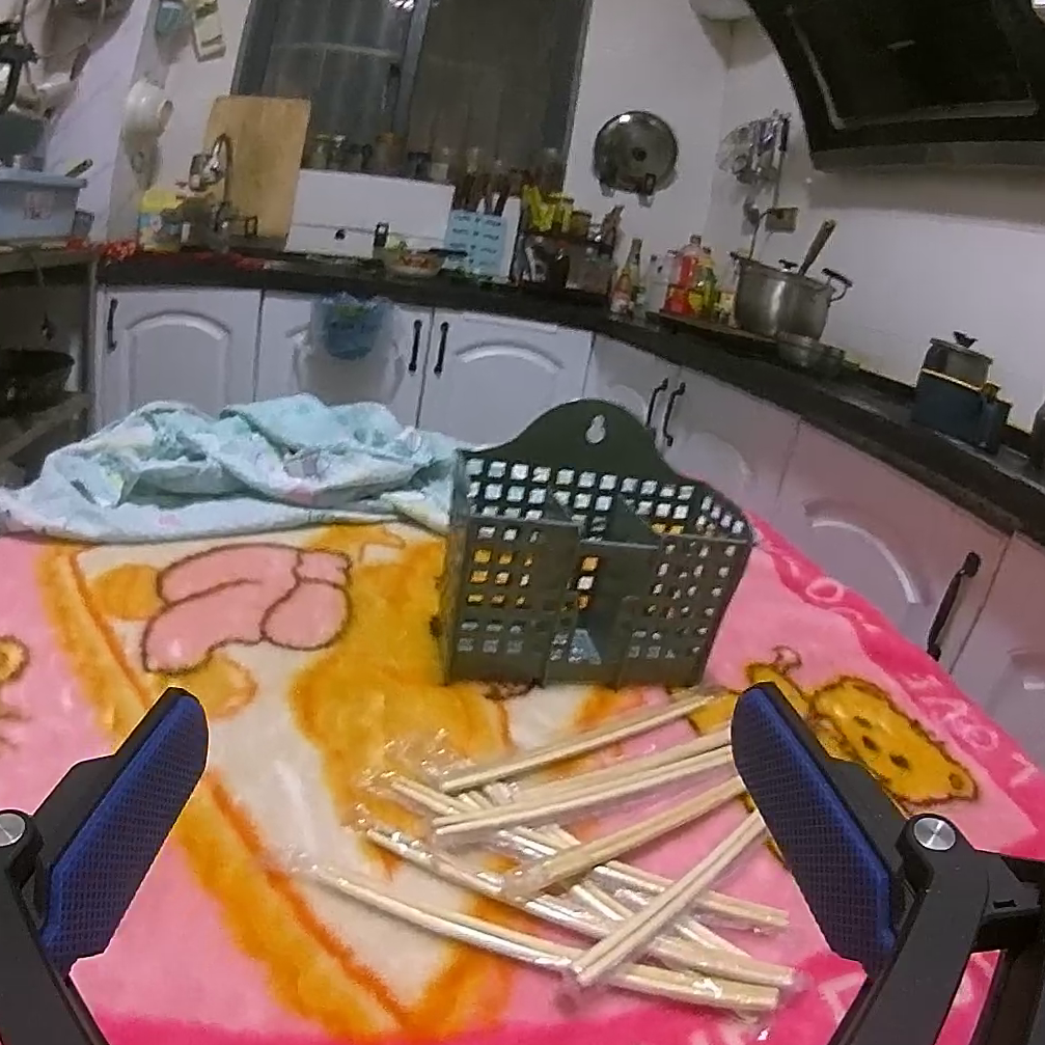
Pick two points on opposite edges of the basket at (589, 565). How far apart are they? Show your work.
Real size ≈ 17.6 cm
Edges: (592, 683), (601, 402)
Apparent size = √((601 − 592)² + (683 − 402)²) = 281 px
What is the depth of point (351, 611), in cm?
42.5
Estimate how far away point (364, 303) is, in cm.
138.5
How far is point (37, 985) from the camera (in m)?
0.041
